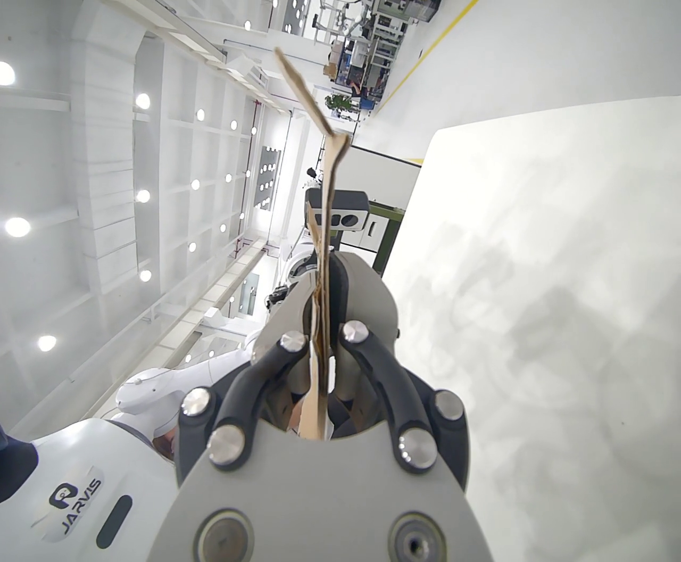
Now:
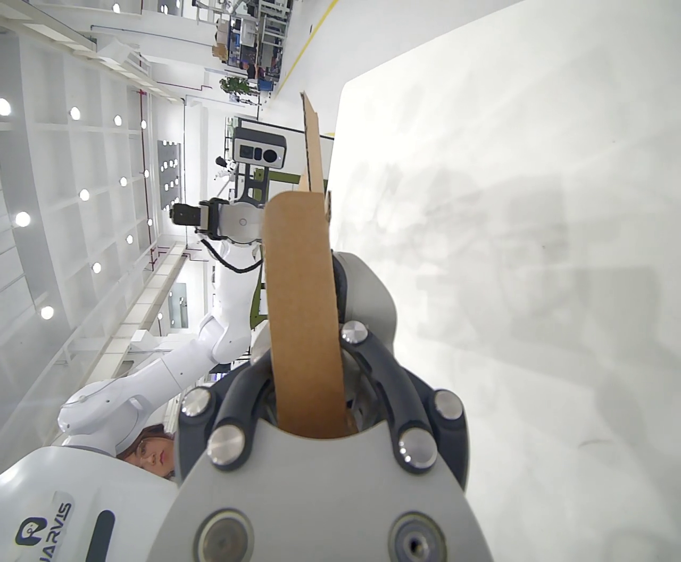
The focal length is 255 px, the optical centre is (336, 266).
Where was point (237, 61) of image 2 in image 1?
[344, 80]
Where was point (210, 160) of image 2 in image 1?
[303, 169]
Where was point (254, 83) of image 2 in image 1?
[356, 101]
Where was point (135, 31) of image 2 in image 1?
[260, 48]
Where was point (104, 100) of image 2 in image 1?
[225, 106]
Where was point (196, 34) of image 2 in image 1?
[312, 54]
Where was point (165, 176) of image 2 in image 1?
[262, 178]
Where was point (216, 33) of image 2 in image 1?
[329, 53]
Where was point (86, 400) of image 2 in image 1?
[140, 383]
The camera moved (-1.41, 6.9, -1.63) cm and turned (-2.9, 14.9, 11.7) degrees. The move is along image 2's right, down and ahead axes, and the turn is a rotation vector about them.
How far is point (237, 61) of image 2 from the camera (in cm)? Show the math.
Same point in image 1: (344, 80)
Lens distortion: too large to triangulate
Depth by eye ≈ 452.5 cm
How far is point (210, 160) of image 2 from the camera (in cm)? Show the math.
Same point in image 1: (303, 169)
Lens distortion: small
With the camera's turn undone = (303, 169) rotated by (2.9, -14.9, -11.7) degrees = (207, 162)
Disparity in x = 207 − 210 = -3 px, too small to triangulate
Depth by eye ≈ 596.3 cm
